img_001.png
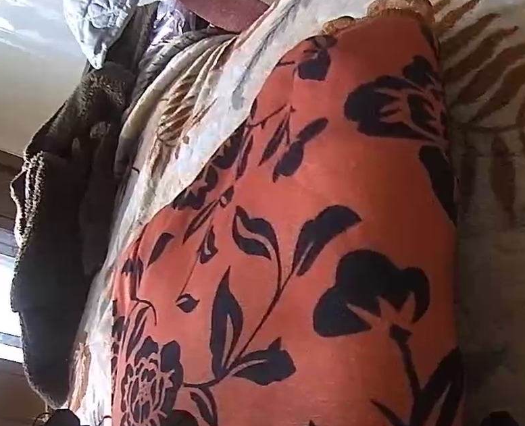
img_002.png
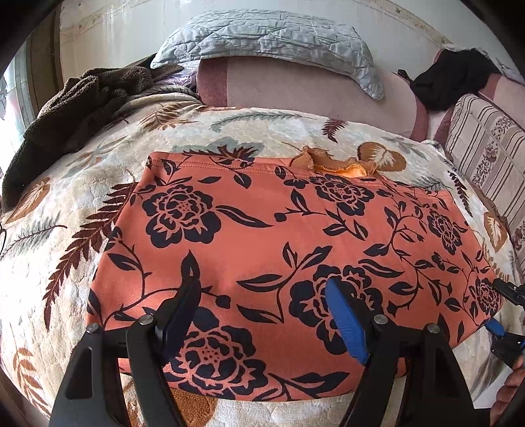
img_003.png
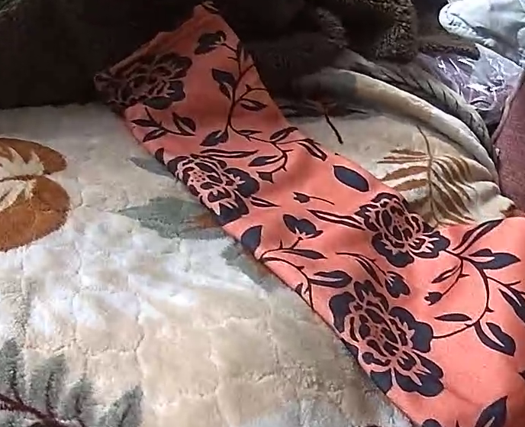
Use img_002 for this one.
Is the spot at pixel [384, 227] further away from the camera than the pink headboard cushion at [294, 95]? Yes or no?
no
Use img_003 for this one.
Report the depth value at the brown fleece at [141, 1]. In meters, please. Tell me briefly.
It's about 0.328 m away.
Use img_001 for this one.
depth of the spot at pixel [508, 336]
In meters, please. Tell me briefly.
About 0.103 m from the camera.
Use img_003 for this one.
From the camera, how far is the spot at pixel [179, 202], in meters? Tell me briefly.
The camera is 0.288 m from the spot at pixel [179, 202].
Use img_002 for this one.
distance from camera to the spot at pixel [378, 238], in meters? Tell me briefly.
I'd estimate 0.174 m.
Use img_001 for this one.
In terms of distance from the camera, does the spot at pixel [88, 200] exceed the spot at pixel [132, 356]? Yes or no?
yes
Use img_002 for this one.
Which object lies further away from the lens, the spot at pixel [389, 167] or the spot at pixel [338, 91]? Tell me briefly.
The spot at pixel [338, 91] sits farther back.
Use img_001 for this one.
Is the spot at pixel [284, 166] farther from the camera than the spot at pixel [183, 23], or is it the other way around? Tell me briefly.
The spot at pixel [183, 23], I'd say.
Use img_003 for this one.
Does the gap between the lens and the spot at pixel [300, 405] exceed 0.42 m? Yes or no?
no
